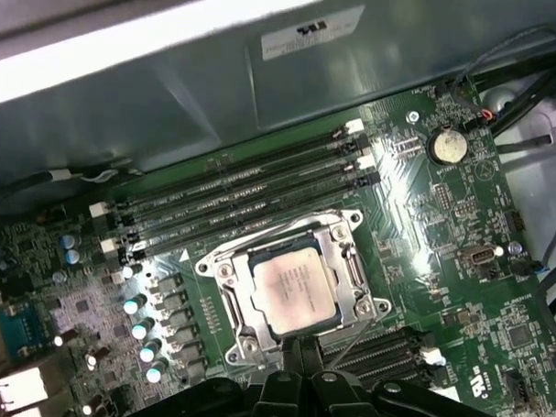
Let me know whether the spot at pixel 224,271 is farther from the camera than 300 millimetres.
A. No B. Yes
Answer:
A
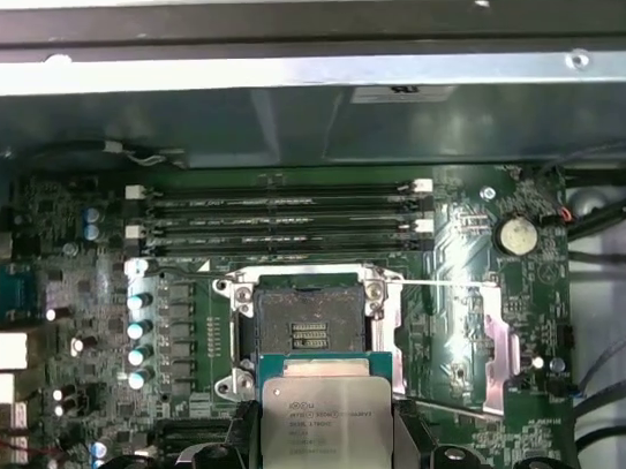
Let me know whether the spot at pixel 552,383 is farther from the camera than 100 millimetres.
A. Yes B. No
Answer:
A
